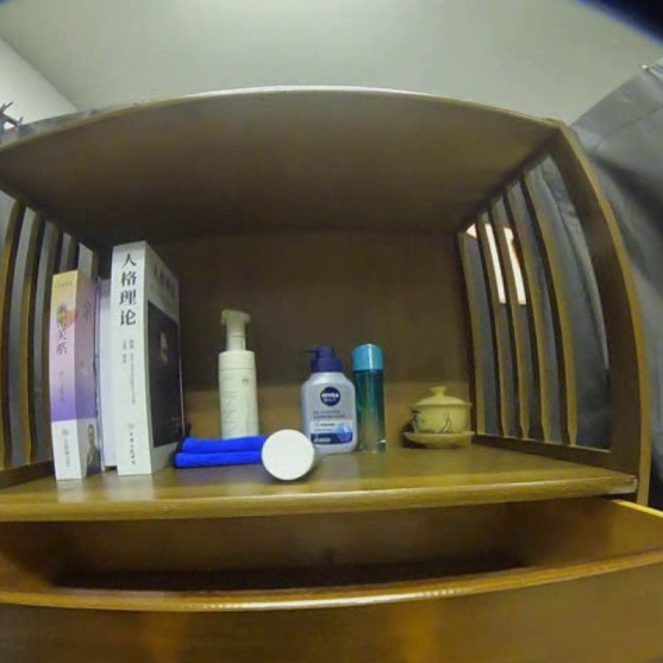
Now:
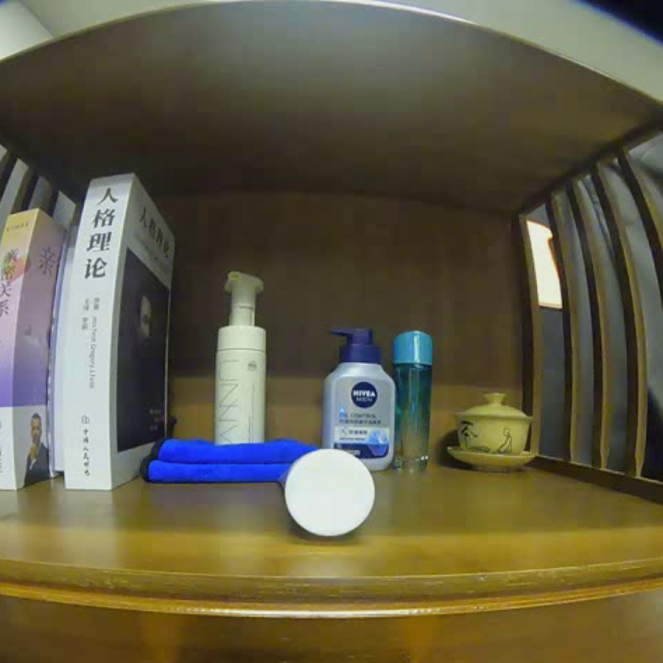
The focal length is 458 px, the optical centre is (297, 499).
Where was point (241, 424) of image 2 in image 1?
[240, 424]
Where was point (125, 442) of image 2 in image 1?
[157, 441]
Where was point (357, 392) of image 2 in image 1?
[325, 394]
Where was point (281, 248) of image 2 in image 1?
[263, 282]
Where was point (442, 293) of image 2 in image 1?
[395, 306]
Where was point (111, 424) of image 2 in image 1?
[148, 428]
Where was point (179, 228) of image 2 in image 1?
[182, 273]
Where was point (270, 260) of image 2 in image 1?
[255, 293]
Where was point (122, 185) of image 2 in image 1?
[138, 251]
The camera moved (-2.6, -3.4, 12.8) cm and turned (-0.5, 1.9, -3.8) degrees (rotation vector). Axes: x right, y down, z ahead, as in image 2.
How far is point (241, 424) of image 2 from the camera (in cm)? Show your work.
In image 1: (240, 424)
Lens distortion: too large to triangulate
Estimated depth ≈ 37.1 cm
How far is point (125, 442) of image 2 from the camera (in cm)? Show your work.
In image 1: (157, 441)
Lens distortion: too large to triangulate
Estimated depth ≈ 30.1 cm
